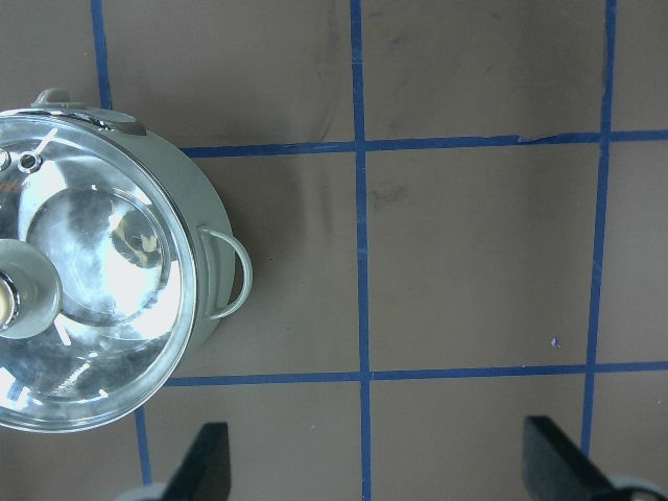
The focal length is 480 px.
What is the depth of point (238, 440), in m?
0.528
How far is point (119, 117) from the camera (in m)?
0.390
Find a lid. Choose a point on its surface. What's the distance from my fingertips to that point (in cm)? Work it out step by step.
Where the fingertips would meet: pixel (372, 428), depth ~ 16.0 cm
Lid: pixel (93, 272), depth ~ 40.2 cm
Forward = object depth - fingertip depth = 40.2 - 16.0 = 24.2 cm
Right of the fingertips ~ -21.7 cm
Down from the fingertips ~ -3.9 cm
Straight-line distance = sqrt(forward**2 + right**2 + down**2) = sqrt(24.2**2 + (-21.7)**2 + (-3.9)**2) = 32.7 cm
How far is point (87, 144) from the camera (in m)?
0.350
